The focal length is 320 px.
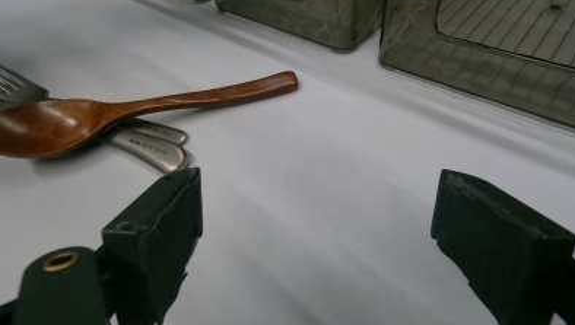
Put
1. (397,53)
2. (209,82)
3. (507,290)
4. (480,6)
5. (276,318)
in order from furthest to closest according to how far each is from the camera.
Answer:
(480,6) > (209,82) > (397,53) > (276,318) > (507,290)

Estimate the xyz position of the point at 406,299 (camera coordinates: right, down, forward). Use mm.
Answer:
(45, 51, 119)

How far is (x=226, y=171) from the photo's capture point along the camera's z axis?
16.8 cm

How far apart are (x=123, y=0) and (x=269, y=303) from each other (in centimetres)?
35.5

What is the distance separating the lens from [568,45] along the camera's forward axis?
204mm

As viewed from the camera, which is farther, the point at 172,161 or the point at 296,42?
the point at 296,42

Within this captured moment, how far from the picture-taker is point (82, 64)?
10.17 inches

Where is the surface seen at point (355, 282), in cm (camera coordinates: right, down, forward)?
(2.7, 4.7, 12.5)

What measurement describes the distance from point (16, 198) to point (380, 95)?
216mm

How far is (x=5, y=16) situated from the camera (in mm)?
343

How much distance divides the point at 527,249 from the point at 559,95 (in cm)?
13.9

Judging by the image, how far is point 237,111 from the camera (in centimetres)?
19.9

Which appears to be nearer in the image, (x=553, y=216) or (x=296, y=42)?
(x=553, y=216)

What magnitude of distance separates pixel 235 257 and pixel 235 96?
4.04 inches

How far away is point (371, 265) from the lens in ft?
0.42

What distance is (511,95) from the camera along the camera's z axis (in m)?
0.17

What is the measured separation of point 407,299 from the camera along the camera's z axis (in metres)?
0.12

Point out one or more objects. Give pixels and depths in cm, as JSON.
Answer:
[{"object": "fork handles", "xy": [152, 150], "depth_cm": 17.7}, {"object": "wooden spoon", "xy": [86, 118], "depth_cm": 18.2}]
